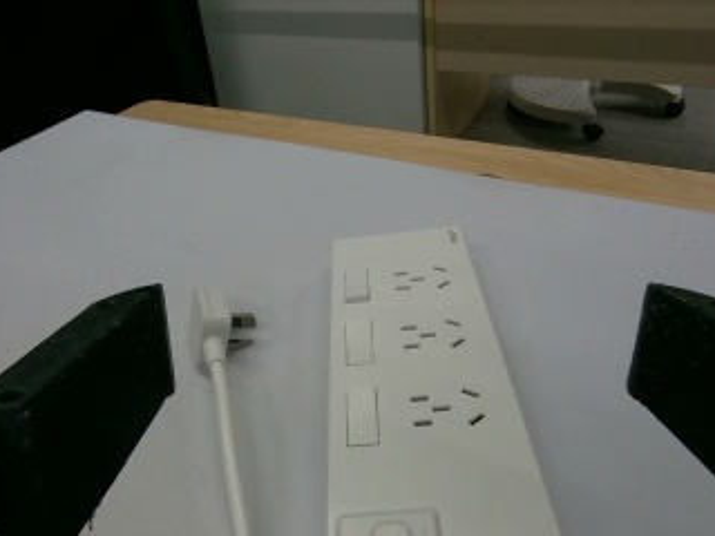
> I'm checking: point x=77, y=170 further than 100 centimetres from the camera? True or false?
False.
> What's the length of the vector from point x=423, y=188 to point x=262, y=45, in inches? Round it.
About 58 inches.
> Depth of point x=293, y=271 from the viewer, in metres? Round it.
About 0.34 metres.
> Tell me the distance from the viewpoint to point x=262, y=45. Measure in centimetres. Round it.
About 164 centimetres.
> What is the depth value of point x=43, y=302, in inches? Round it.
About 14 inches.
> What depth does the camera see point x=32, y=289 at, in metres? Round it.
About 0.36 metres.
